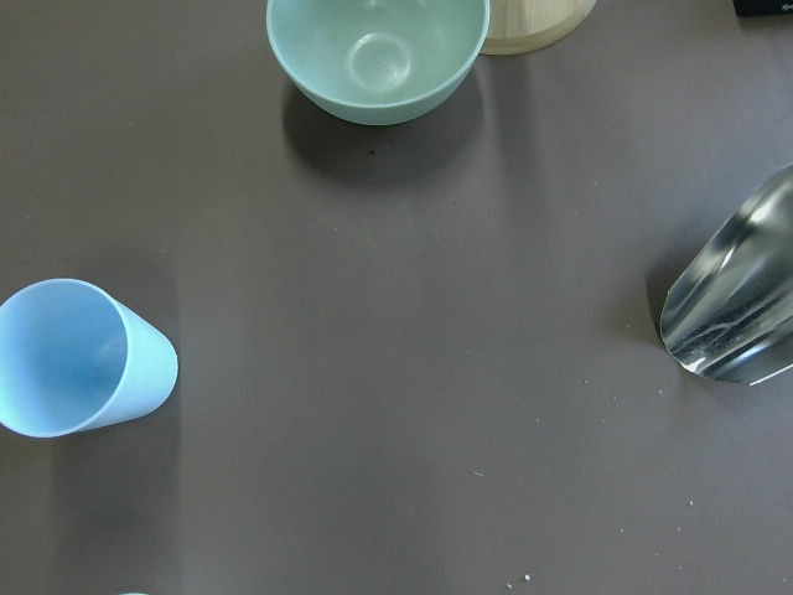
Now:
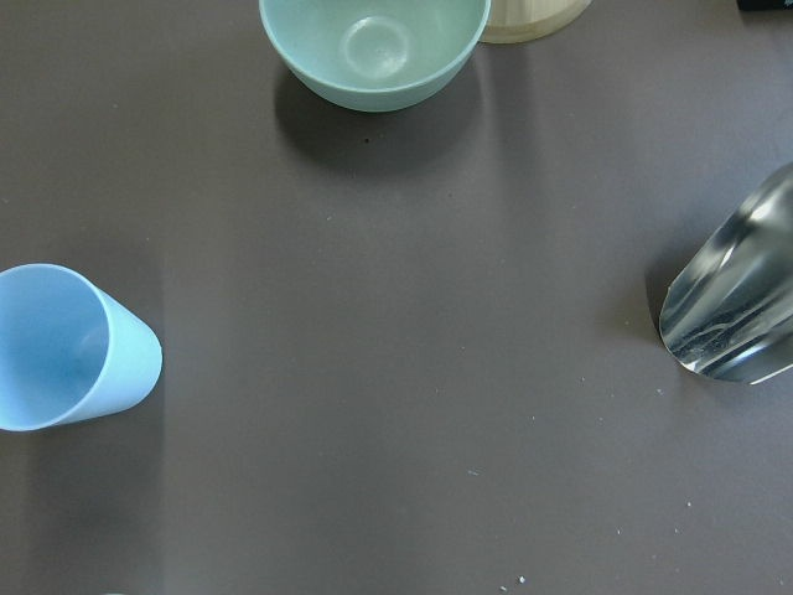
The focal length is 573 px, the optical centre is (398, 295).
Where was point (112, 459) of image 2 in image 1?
[131, 463]
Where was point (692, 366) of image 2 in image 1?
[692, 367]
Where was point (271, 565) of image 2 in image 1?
[285, 565]
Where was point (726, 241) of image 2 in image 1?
[726, 242]
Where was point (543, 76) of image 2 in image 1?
[543, 85]
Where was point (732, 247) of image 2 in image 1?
[733, 248]
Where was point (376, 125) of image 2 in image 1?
[380, 137]
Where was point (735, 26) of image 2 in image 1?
[733, 32]
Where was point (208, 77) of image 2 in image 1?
[219, 94]
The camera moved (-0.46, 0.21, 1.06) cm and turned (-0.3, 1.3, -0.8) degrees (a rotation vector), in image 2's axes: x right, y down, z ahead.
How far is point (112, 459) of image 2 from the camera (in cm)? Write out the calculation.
Match in image 1: (131, 463)
Lens distortion: small
With the camera's turn undone = (131, 463) rotated by (0.3, -1.3, 0.8) degrees = (113, 458)
Disparity in x = 113 - 112 = 1 px, too small to triangulate
Depth by eye: about 32.7 cm
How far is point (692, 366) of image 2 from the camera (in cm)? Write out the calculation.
Match in image 1: (692, 367)
Lens distortion: small
With the camera's turn undone = (692, 367) rotated by (0.3, -1.3, 0.8) degrees = (675, 367)
Disparity in x = 675 - 692 = -17 px
Pixels from centre = 675 - 398 = 277 px
Depth = (focal length * move right - pixels from centre * move ahead) / disparity = (573 * (-0.46) - 277 * 1.06) / (-17) = (-263.58 - 293.62) / (-17) = -557.2 / (-17) = 32.8 cm
